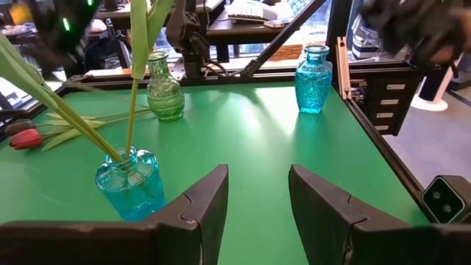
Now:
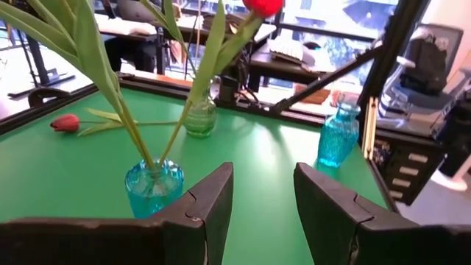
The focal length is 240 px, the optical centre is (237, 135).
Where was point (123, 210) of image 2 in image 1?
[108, 211]
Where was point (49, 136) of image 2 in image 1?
[14, 157]
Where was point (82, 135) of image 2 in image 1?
[48, 149]
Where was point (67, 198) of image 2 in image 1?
[46, 216]
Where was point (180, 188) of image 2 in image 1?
[156, 172]
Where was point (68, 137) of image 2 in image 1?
[33, 153]
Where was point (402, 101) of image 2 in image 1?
[373, 38]
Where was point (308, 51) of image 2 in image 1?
[268, 8]
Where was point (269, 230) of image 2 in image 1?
[262, 192]
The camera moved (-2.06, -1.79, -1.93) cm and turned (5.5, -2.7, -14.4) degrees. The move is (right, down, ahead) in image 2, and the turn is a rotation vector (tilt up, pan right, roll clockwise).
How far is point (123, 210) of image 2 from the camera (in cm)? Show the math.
Same point in image 1: (108, 211)
Lens distortion: small
With the camera's turn undone = (108, 211) rotated by (-5.5, 2.7, 14.4) degrees = (101, 201)
Parallax in x = 101 - 123 = -22 px
Pixels from centre = 101 - 237 = -136 px
Depth = (focal length × move right - pixels from centre × move ahead) / parallax = (240 × (-2.06) - (-136) × (-1.93)) / (-22) = (-494.4 - 262.48) / (-22) = -756.88 / (-22) = 34.4 cm
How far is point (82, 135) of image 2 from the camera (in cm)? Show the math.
Same point in image 1: (48, 149)
Lens distortion: small
With the camera's turn undone = (48, 149) rotated by (-5.5, 2.7, 14.4) degrees = (65, 126)
Parallax in x = 65 - 82 = -17 px
Pixels from centre = 65 - 237 = -172 px
Depth = (focal length × move right - pixels from centre × move ahead) / parallax = (240 × (-2.06) - (-172) × (-1.93)) / (-17) = (-494.4 - 331.96) / (-17) = -826.36 / (-17) = 48.6 cm
